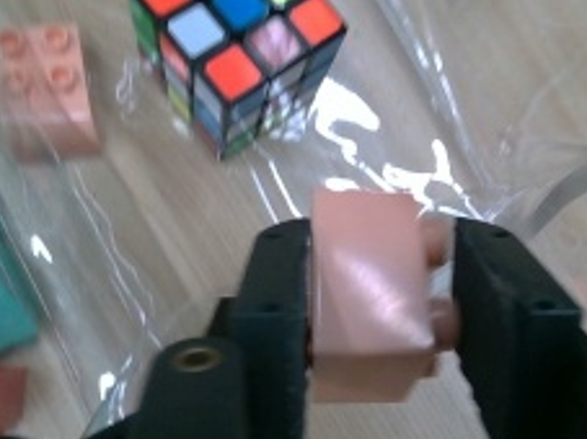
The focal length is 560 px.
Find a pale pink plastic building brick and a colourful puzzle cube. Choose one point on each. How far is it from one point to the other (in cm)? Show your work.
Pale pink plastic building brick: pixel (45, 107), depth ≈ 20.9 cm
Colourful puzzle cube: pixel (239, 29), depth ≈ 19.1 cm
Difference across the image ≈ 7.9 cm
Depth difference = 20.9 − 19.1 = 1.8 cm
Total distance = √(difference across the image² + depth difference²) = √(7.9² + 1.8²) = 8.1 cm
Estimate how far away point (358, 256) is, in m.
0.093
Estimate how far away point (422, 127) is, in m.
0.265
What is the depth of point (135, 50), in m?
0.241
